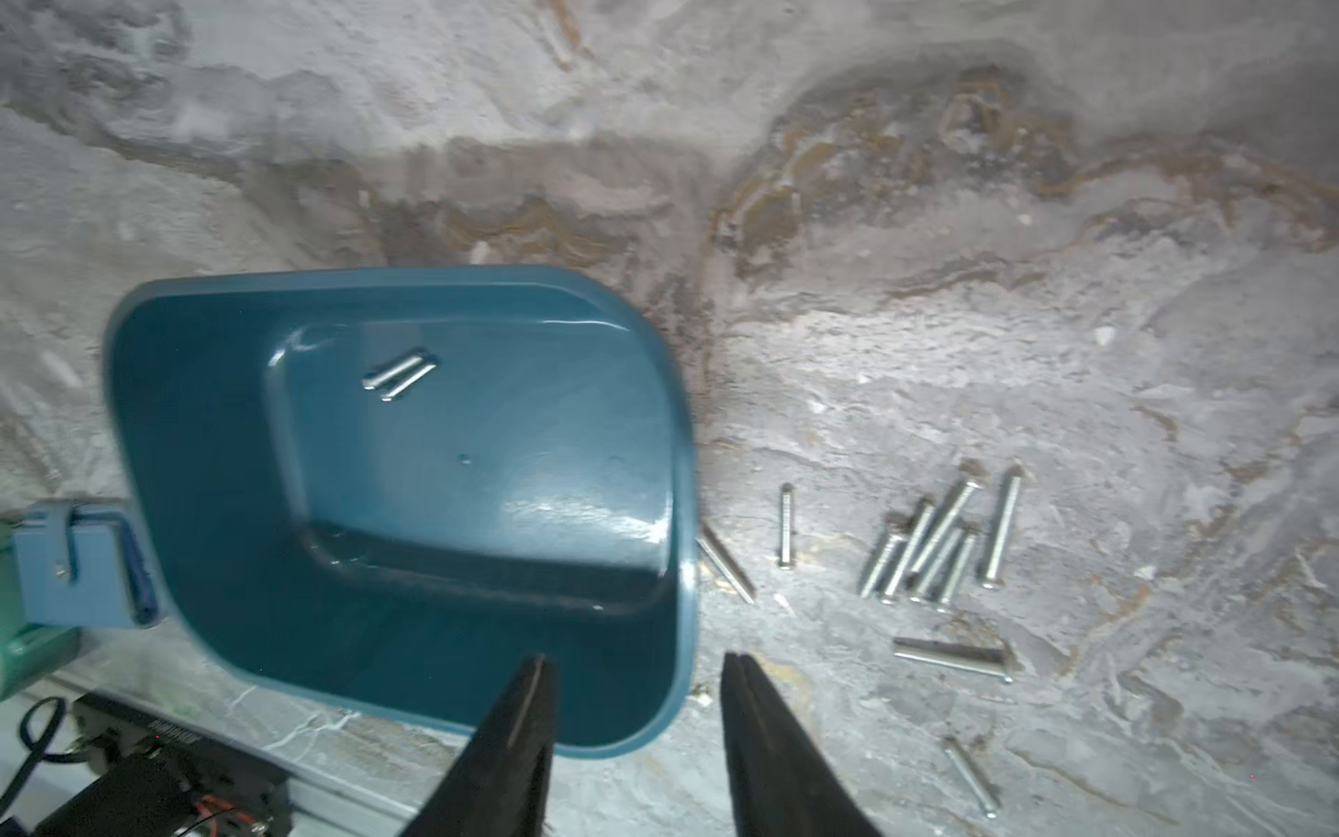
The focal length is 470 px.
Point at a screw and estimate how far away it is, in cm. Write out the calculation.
Position in the image: (1015, 472)
Edge pixels: (989, 588), (1012, 468)
Apparent size = sqrt((1012 - 989)**2 + (588 - 468)**2) = 122 px
Actual size ~ 4.7 cm
Depth = focal length * actual size / apparent size = 470 * 4.7 / 122 = 18.1 cm
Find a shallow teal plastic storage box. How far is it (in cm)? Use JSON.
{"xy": [383, 547], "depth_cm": 25.8}
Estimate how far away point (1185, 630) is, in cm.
17.7
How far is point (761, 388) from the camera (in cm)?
19.3
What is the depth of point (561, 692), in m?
0.197
